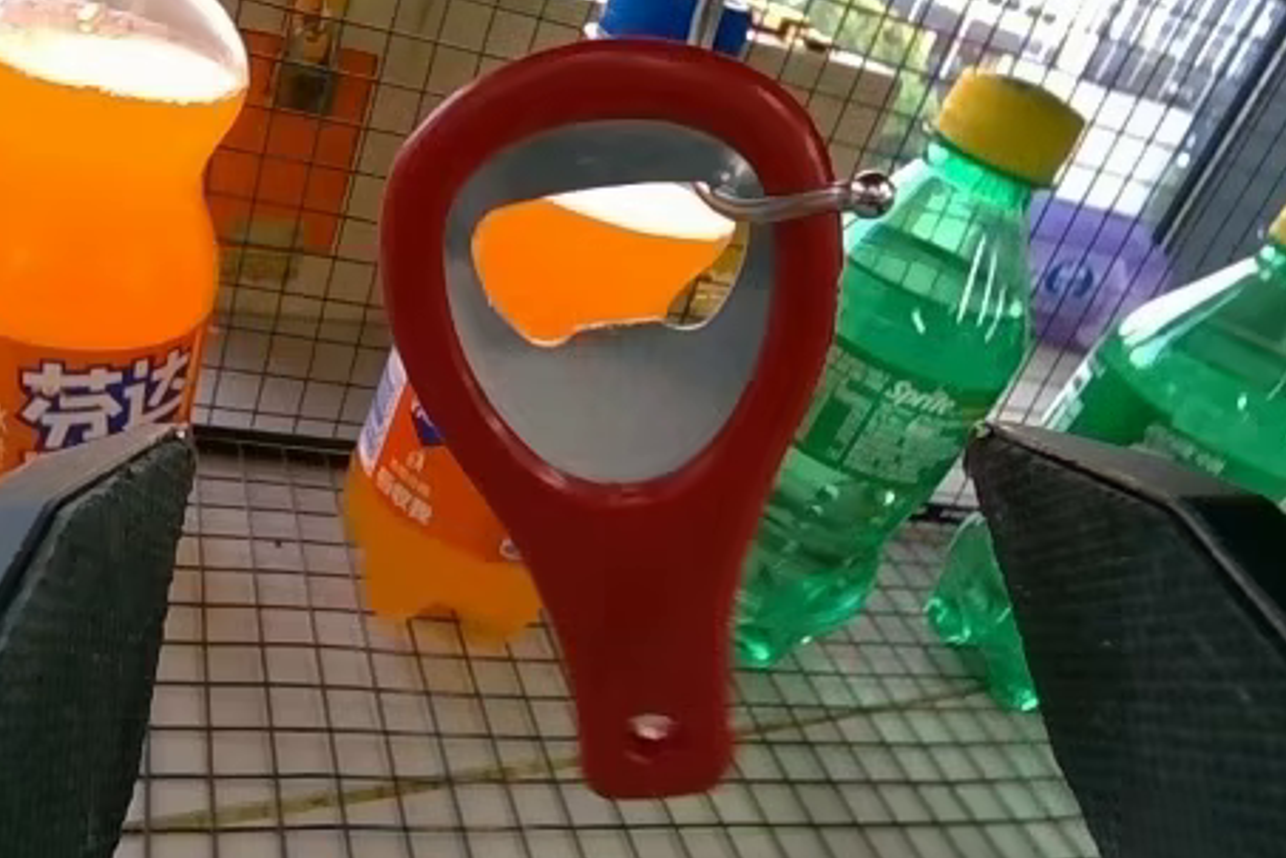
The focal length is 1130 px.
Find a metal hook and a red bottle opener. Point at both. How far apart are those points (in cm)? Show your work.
Metal hook: pixel (759, 208), depth ≈ 10.7 cm
Red bottle opener: pixel (620, 450), depth ≈ 12.1 cm
Difference across the image ≈ 2.6 cm
Depth difference = 12.1 - 10.7 = 1.4 cm
Straight-line distance = sqrt(difference across the image^2 + depth difference^2) = sqrt(2.6^2 + 1.4^2) = 3.0 cm
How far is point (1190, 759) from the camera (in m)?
0.07
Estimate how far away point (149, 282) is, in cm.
22.3
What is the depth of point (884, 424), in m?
0.27
